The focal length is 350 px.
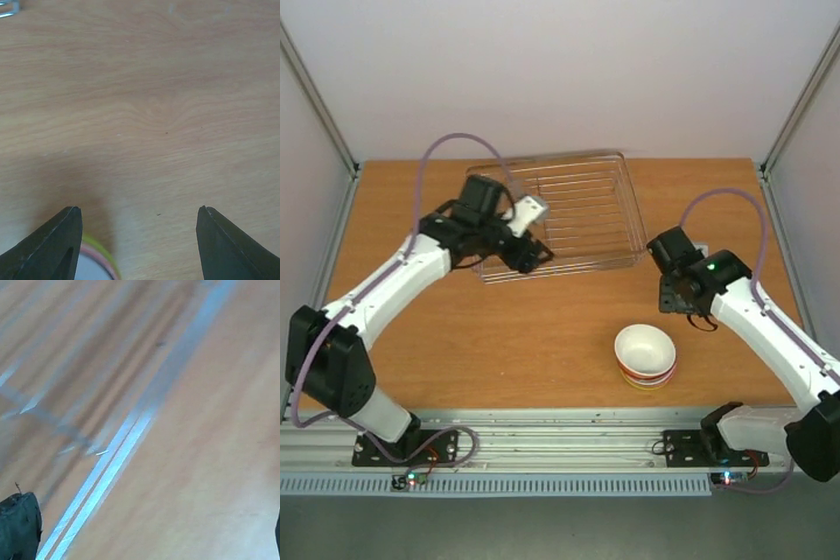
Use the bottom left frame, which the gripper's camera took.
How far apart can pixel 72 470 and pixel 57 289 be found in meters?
0.175

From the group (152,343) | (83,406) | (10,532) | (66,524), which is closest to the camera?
(10,532)

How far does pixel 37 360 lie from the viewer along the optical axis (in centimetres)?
31.2

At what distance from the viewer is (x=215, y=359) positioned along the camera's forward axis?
33.4cm

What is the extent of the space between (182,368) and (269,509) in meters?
0.148

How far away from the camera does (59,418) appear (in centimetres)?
30.1

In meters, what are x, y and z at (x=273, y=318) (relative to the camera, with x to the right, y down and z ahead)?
(0.142, -0.108, 0.354)

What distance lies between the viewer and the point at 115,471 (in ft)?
0.971

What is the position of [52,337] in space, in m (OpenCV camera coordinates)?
(-0.081, -0.077, 0.319)

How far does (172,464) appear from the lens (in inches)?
11.94

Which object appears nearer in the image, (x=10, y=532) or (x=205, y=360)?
(x=10, y=532)

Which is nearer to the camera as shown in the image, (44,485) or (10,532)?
(10,532)

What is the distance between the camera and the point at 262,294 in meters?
0.360

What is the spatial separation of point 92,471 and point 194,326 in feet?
0.561

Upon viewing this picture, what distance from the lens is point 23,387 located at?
0.304m

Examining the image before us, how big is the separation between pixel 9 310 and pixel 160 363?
0.493 ft

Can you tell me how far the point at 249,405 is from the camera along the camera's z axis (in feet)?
1.068

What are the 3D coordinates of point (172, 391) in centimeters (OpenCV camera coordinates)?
(3.0, -2.7, 32.0)

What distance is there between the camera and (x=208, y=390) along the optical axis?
325mm

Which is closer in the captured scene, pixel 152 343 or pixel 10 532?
pixel 10 532

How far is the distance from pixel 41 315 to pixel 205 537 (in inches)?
9.69

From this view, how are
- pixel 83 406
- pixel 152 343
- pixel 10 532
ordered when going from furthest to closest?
pixel 152 343 → pixel 83 406 → pixel 10 532

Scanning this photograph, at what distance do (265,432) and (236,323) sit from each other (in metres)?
0.114
